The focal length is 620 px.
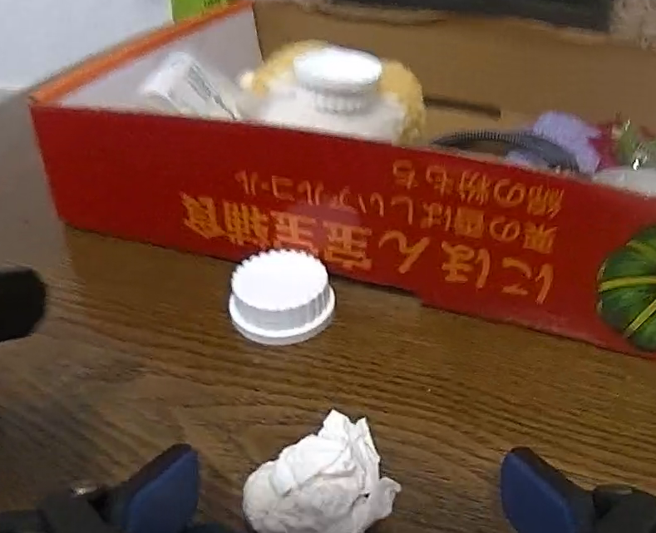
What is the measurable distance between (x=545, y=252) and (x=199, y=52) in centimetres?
27.7

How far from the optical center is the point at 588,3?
0.486m

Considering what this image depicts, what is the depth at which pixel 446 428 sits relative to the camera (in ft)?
0.649

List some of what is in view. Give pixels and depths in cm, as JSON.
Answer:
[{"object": "white ribbed cap", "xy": [282, 297], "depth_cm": 23.0}, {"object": "red cardboard box", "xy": [352, 218], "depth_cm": 23.4}, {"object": "crumpled white paper ball", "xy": [323, 496], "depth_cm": 15.0}]

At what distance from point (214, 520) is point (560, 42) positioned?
355 millimetres

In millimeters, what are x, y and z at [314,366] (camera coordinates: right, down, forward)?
(-5, 36, 223)

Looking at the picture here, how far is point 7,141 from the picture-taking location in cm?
42.3

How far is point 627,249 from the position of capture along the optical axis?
195 mm

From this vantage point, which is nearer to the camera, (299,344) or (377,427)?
(377,427)

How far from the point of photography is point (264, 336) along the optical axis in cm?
23.1

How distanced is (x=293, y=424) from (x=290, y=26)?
13.11 inches

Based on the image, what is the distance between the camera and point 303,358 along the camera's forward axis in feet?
0.743

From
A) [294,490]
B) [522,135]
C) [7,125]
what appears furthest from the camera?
[7,125]

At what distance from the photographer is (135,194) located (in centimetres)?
27.1

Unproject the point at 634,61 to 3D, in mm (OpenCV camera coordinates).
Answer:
(199, -138, 356)

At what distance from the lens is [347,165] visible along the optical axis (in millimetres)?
220

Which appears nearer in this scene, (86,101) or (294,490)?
(294,490)

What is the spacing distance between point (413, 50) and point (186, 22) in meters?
0.157
